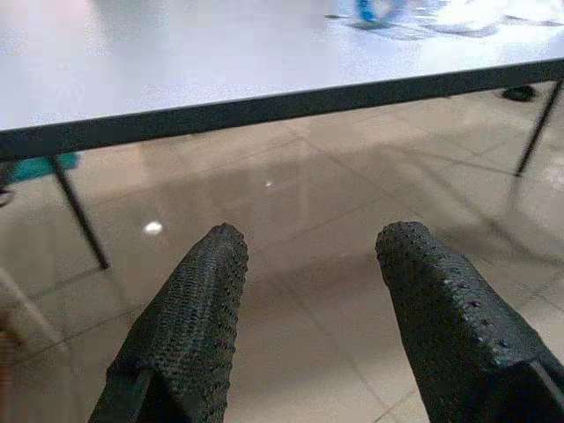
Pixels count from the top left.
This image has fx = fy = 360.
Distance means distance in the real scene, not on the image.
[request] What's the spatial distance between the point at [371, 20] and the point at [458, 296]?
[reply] 381 mm.
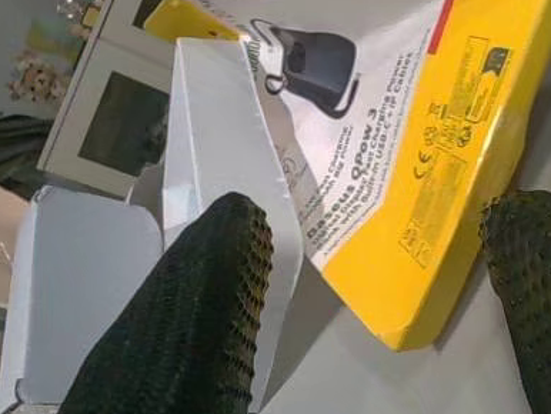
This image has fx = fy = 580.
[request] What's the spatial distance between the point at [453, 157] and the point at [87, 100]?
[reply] 1280 mm.
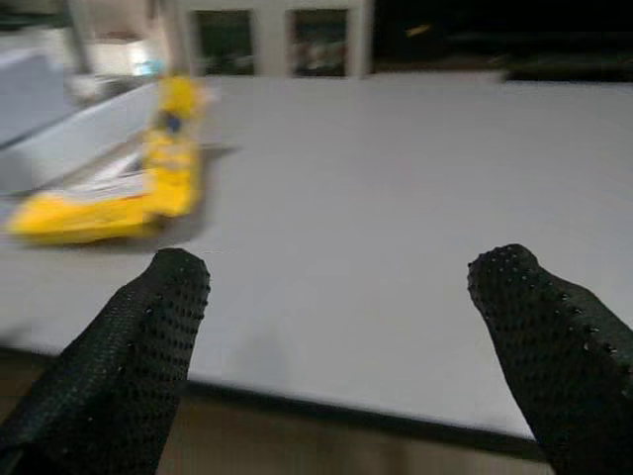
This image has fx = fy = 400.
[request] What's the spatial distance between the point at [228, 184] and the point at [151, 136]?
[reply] 73 mm.
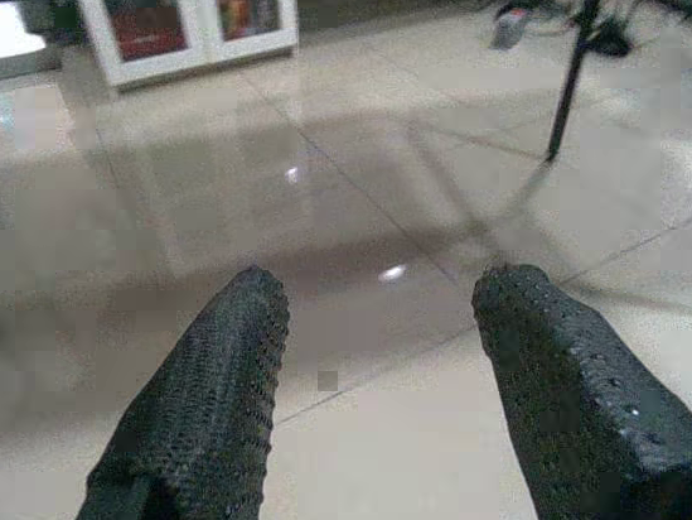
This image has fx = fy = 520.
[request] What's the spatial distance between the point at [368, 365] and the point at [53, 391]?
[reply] 541 mm.
